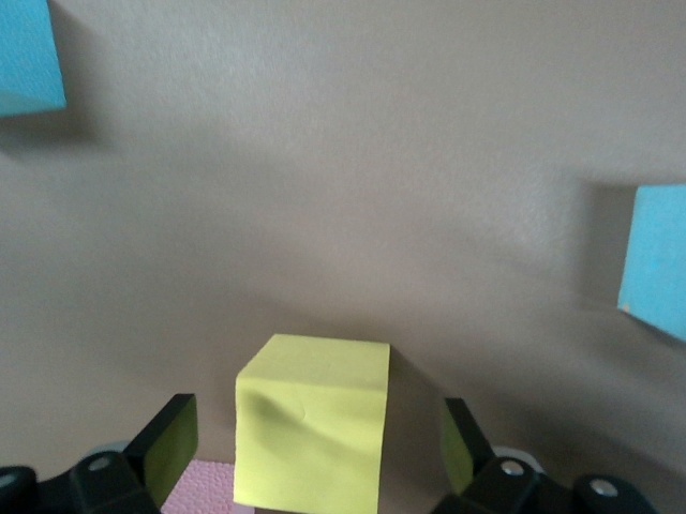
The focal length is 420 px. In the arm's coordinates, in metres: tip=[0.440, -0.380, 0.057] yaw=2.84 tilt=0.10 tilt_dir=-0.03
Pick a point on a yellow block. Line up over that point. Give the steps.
Yellow block: at (310, 423)
Going straight down, the gripper lands at: (322, 412)
Gap right in the picture ≈ -0.005 m
Gap up in the picture ≈ -0.005 m
Picture right, in the arm's axes = (cos(yaw), sin(yaw)) = (cos(2.84), sin(2.84)) = (-0.955, 0.297)
Picture up, in the arm's axes = (-sin(yaw), cos(yaw)) = (-0.297, -0.955)
Move = gap right · picture right + gap up · picture up = -0.005 · (-0.955, 0.297) + (-0.005) · (-0.297, -0.955) = (0.006, 0.003) m
Goal = tip + move = (0.440, -0.380) + (0.006, 0.003) = (0.446, -0.377) m
Distance to move = √(0.006² + 0.003²) = 0.007 m
Already lined up (within 0.02 m)? 0.007 < 0.02, so yes
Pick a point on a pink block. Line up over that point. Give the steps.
Pink block: at (204, 487)
Going straight down, the gripper lands at: (322, 412)
Gap right in the picture ≈ -0.073 m
Gap up in the picture ≈ -0.066 m
Picture right, in the arm's axes = (cos(yaw), sin(yaw)) = (cos(2.84), sin(2.84)) = (-0.955, 0.297)
Picture up, in the arm's axes = (-sin(yaw), cos(yaw)) = (-0.297, -0.955)
Move = gap right · picture right + gap up · picture up = -0.073 · (-0.955, 0.297) + (-0.066) · (-0.297, -0.955) = (0.089, 0.041) m
Goal = tip + move = (0.440, -0.380) + (0.089, 0.041) = (0.529, -0.339) m
Distance to move = √(0.089² + 0.041²) = 0.098 m
Already lined up (within 0.02 m)? 0.098 ≥ 0.02, so no
